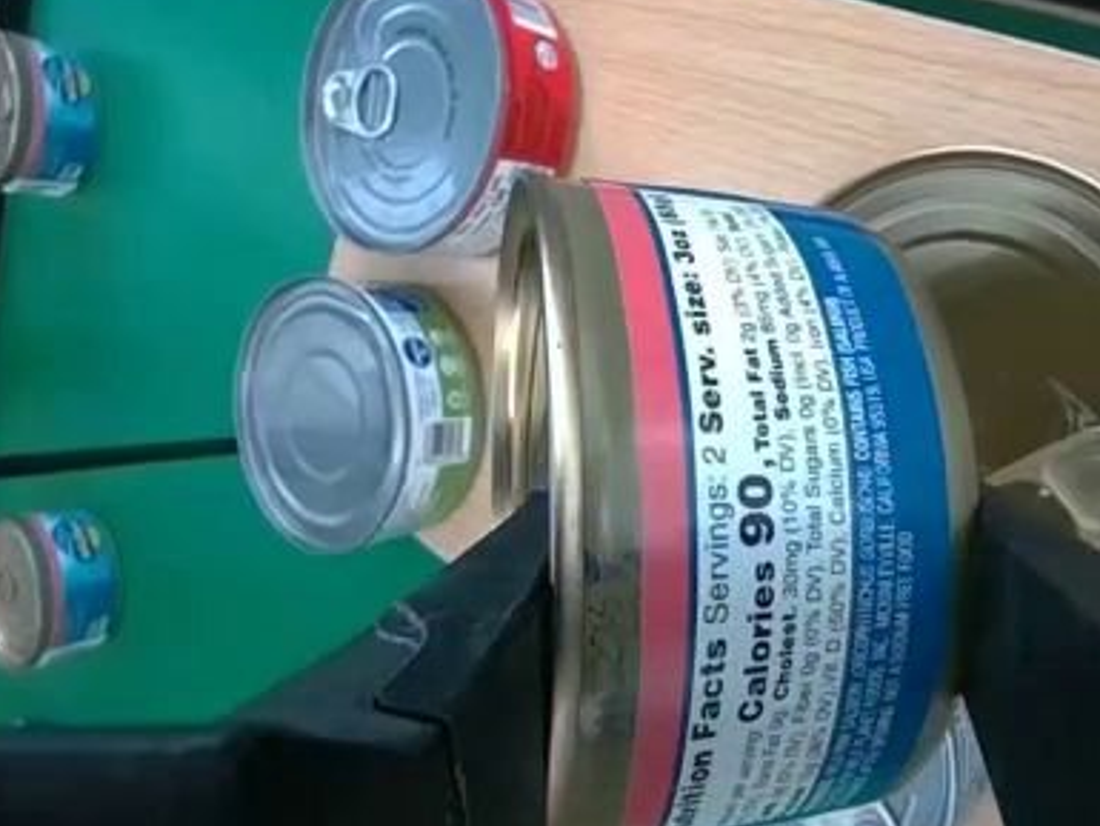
Is the horizontal gap from the blue-and-red-labelled tin located at (730, 410) to the left edge bigger than half the image width?
a: yes
b: no
a
Moving the center of a region of interest from the gold-lidded can located at (1052, 272) over to the lid located at (404, 58), is the horizontal move to the left or right?
a: left
b: right
a
If the robot was trying to centre the bluish-sided tin located at (24, 87), did its aim overshoot to the left?
a: no
b: yes
a
If paint floods the photo upward from the bottom, does the gold-lidded can located at (1052, 272) stay clear of it longer than the lid located at (404, 58)?
a: yes
b: no
b
If this camera image were flipped horizontally once, which side of the lid located at (404, 58) would the gold-lidded can located at (1052, 272) be on: right or left?
a: left
b: right
a
To slip past the blue-and-red-labelled tin located at (730, 410) without contact, should the gripper travel along the left or right part of the frame?
a: left
b: right
a
